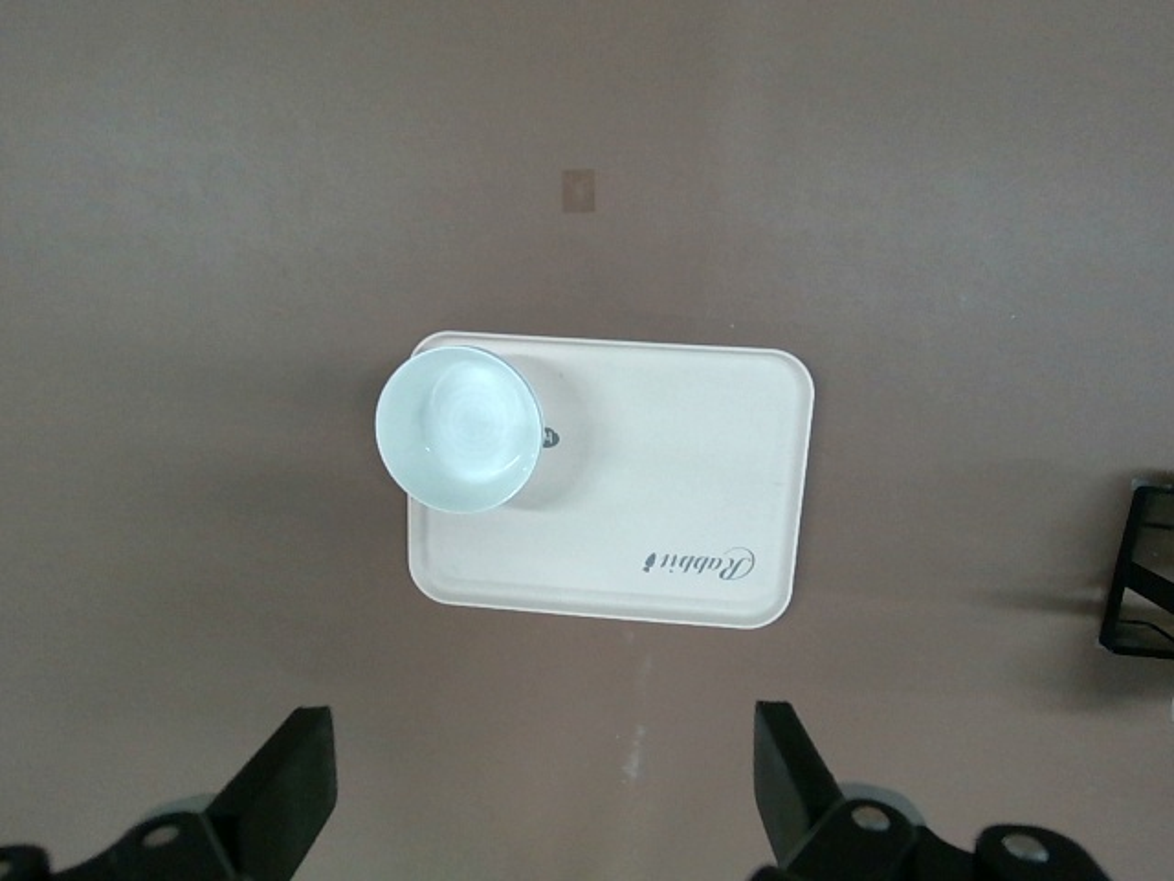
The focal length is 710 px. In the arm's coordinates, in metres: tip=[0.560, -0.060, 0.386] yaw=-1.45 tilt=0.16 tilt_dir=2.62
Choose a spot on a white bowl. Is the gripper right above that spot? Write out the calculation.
White bowl: at (459, 413)
Spot straight below the gripper: (629, 417)
Gap right in the image ≈ -0.127 m
Gap up in the image ≈ 0.007 m
Image right, in the arm's axes = (cos(yaw), sin(yaw)) = (cos(-1.45), sin(-1.45)) = (0.121, -0.993)
Image up, in the arm's axes = (-sin(yaw), cos(yaw)) = (0.993, 0.121)
Move = gap right × image right + gap up × image up = -0.127 × (0.121, -0.993) + 0.007 × (0.993, 0.121) = (-0.008, 0.127) m
New position = tip + move = (0.560, -0.060) + (-0.008, 0.127) = (0.552, 0.067) m
Length of the move = √((-0.008)² + 0.127²) = 0.127 m
Lined up (within 0.02 m)? 0.127 ≥ 0.02, so no
